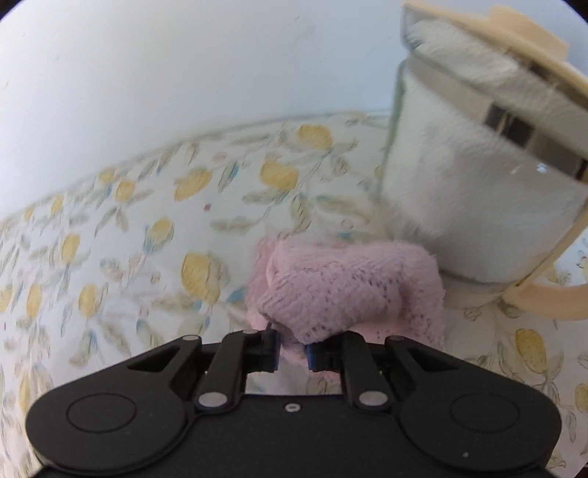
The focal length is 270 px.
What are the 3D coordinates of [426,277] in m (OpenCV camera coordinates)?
(0.058, 0.011, 0.108)

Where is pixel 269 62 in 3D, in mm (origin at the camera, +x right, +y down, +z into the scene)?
(-23, -209, 257)

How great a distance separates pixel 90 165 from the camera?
300 mm

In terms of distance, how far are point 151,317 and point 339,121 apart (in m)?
0.28

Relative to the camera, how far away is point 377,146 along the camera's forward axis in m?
0.27

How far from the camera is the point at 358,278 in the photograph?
109 mm

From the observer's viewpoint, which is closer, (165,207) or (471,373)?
(471,373)

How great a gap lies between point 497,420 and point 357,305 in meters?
0.07

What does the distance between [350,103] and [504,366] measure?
0.33 metres

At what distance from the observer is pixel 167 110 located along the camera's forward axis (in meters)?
0.28

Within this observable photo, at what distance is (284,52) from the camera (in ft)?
0.82

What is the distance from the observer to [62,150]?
26.3 cm

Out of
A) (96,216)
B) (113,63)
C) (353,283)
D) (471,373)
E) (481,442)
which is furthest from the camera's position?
(96,216)

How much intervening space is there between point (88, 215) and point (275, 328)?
0.984 feet

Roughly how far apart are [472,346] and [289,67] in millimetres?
323

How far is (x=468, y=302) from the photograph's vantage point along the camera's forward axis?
0.17 metres

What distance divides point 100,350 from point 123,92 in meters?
0.27

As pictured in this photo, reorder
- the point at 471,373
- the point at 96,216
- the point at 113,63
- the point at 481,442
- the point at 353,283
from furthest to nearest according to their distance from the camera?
the point at 96,216 → the point at 113,63 → the point at 353,283 → the point at 471,373 → the point at 481,442

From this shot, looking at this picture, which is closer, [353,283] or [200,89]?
[353,283]

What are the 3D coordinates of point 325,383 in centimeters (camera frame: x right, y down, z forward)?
(2.2, 8.2, 15.9)

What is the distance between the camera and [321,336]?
0.338 ft

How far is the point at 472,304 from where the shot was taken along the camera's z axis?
0.544 feet

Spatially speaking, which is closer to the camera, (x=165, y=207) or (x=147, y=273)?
(x=147, y=273)
